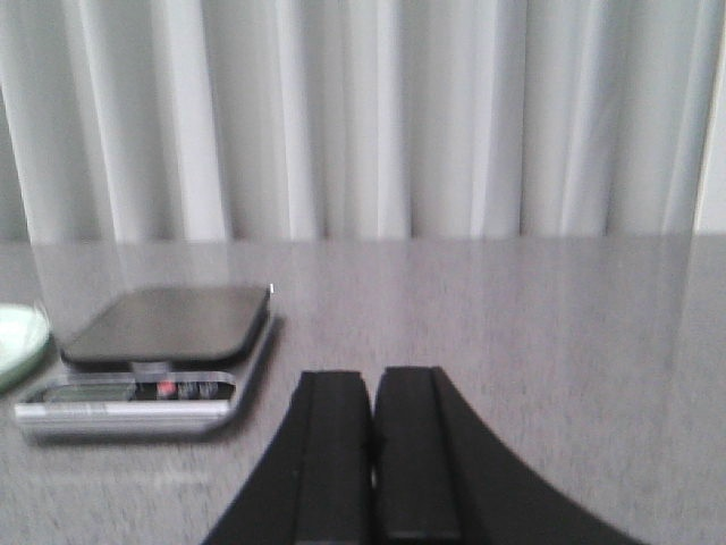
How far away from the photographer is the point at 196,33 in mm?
746

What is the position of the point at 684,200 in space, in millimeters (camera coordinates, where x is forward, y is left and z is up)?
(795, -458, 83)

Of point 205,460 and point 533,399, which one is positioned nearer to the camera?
point 205,460

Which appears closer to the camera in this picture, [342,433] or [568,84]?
[342,433]

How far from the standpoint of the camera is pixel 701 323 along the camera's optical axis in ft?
1.693

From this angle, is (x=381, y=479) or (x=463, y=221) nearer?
(x=381, y=479)

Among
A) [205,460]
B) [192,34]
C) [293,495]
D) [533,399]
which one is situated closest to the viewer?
[293,495]

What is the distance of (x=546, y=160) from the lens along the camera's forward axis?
0.789 metres

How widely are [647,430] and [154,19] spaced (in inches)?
29.52

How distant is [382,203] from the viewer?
812 millimetres

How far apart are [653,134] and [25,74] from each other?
0.868m

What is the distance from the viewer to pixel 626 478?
32.0cm

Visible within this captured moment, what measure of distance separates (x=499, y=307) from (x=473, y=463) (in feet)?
1.651

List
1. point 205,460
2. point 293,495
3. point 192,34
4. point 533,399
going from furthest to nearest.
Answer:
point 192,34 → point 533,399 → point 205,460 → point 293,495

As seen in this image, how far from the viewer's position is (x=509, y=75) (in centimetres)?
74.1

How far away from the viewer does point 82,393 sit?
0.384 m

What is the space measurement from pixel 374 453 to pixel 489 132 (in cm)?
72.7

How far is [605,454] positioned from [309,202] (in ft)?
1.841

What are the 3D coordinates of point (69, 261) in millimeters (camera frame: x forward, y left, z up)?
(757, 389, -3)

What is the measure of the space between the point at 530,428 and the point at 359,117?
1.743ft

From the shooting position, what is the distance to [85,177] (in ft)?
2.779

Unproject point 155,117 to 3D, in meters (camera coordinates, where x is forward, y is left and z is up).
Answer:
(0.813, 0.295, 0.205)

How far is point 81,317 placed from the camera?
567mm
